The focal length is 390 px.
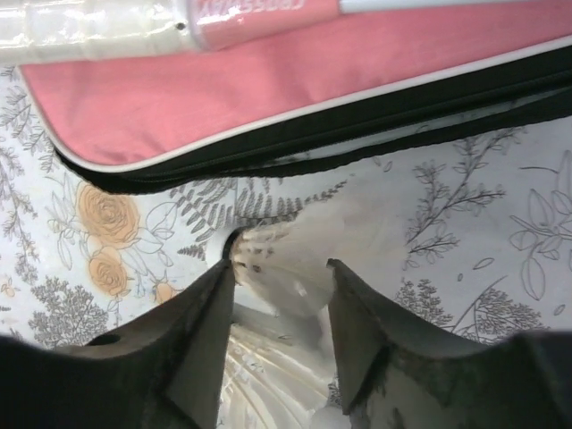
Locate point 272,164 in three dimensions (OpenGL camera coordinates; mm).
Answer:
(-6, 22, -169)

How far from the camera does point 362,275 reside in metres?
0.178

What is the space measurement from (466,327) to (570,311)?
0.136ft

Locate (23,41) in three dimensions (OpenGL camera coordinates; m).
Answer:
(-0.095, 0.062, -0.138)

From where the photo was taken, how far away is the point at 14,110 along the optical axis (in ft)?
0.653

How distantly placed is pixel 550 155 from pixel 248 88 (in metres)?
0.114

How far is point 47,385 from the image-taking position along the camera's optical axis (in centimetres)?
3.6

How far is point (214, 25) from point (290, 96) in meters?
0.035

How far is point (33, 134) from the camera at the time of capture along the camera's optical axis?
0.202 meters

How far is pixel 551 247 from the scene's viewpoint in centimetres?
15.4

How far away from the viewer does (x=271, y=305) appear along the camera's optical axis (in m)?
0.175

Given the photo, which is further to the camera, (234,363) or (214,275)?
(234,363)

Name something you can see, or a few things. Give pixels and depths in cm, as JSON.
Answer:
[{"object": "white shuttlecock", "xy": [292, 259], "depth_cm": 16.0}]

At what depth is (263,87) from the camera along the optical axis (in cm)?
14.1

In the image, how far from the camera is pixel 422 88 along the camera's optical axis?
0.132 metres

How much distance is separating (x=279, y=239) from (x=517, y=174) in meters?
0.096

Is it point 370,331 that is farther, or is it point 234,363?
point 234,363
